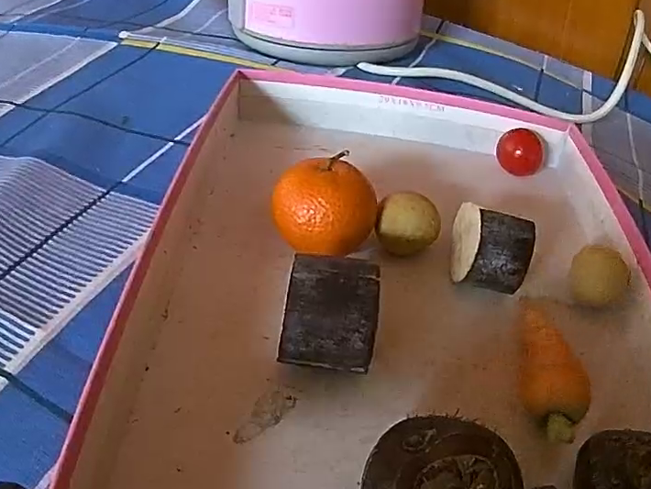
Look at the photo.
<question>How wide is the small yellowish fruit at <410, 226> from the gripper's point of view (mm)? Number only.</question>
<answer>25</answer>
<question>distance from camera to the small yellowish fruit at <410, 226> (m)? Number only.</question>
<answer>0.207</answer>
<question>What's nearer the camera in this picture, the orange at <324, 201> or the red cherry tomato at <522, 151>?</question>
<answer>orange</answer>
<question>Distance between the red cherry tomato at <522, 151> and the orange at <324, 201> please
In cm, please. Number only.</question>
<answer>13.5</answer>
